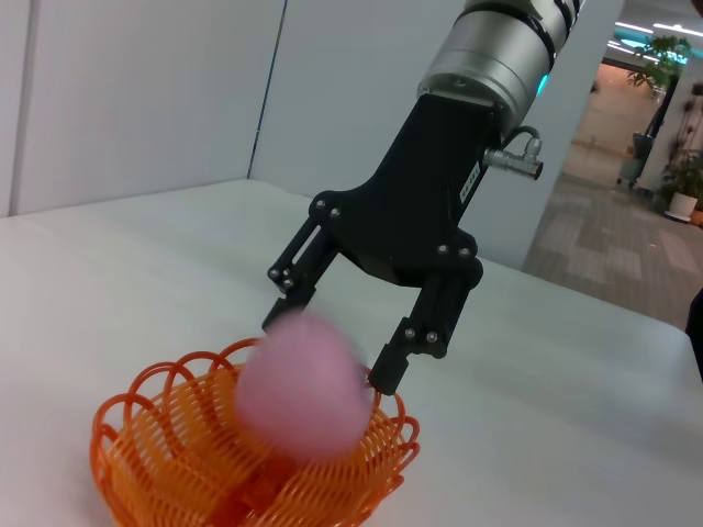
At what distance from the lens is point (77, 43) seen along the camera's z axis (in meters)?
0.535

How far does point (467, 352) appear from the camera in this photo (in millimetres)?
514

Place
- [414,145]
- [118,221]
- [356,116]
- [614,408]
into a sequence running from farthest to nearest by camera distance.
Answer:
[356,116], [118,221], [614,408], [414,145]

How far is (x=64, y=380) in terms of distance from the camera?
0.351 metres

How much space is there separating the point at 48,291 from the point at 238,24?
1.323 ft

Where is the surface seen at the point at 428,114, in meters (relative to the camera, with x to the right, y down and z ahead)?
(0.038, -0.068, 0.298)

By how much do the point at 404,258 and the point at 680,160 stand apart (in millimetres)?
4365

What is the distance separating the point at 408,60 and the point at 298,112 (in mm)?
147

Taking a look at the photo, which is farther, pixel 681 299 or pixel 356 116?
pixel 681 299

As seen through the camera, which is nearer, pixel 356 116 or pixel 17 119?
pixel 17 119

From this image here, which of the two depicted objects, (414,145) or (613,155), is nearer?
(414,145)

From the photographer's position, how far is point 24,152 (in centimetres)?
52.6

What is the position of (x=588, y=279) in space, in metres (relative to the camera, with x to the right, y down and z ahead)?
(0.987, 0.052, 2.725)

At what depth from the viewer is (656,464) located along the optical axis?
42.3 cm

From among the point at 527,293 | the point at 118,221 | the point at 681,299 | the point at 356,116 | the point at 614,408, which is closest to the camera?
the point at 614,408

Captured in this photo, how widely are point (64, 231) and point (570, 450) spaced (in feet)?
1.344

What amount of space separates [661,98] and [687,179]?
51.9 cm

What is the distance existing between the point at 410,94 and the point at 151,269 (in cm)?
40.5

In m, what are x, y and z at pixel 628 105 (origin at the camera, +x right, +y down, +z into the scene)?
(1.717, -0.972, 4.079)

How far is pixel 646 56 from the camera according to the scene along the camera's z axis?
368.5cm

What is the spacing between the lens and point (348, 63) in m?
0.792

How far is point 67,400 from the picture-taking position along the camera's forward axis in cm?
33.6

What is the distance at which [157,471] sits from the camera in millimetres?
277
